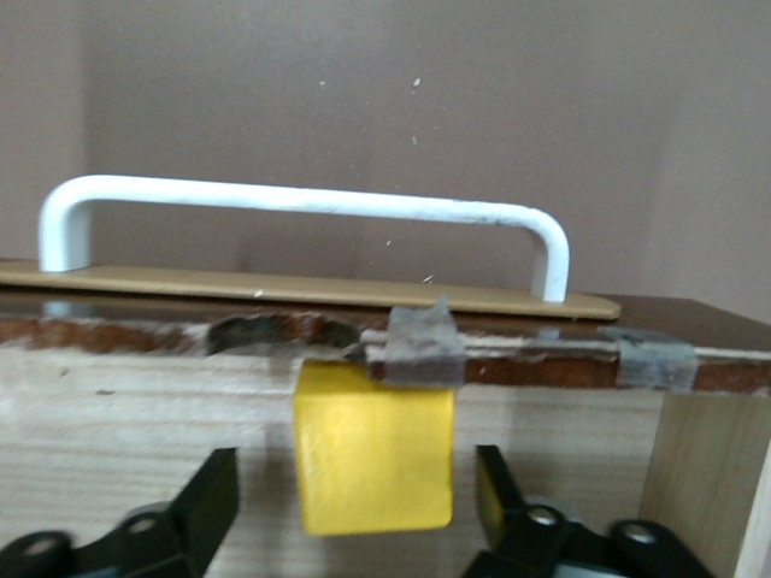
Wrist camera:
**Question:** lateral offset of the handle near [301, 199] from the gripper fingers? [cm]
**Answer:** left: 1.6 cm

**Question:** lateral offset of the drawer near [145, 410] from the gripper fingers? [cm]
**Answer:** left: 8.5 cm

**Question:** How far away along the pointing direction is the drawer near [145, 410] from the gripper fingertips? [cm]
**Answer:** around 2.1 cm

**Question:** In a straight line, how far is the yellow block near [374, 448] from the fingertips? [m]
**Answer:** around 0.036 m

